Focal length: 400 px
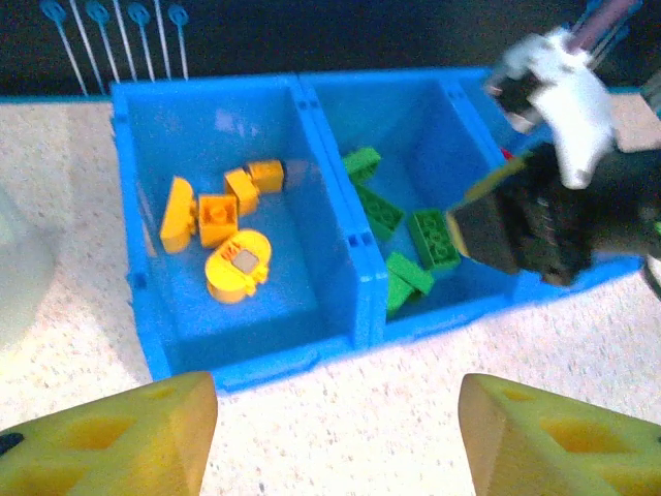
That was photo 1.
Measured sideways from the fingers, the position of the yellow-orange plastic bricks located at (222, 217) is 10 centimeters to the left.
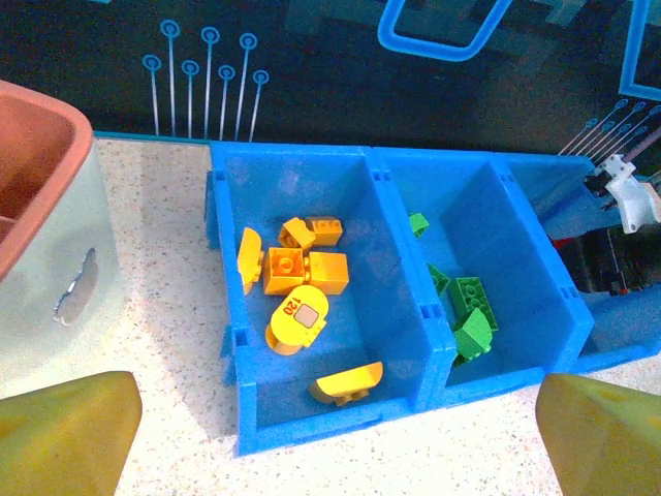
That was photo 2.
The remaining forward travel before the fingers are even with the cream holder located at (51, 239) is 10 centimeters.
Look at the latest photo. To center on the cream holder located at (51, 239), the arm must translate left.
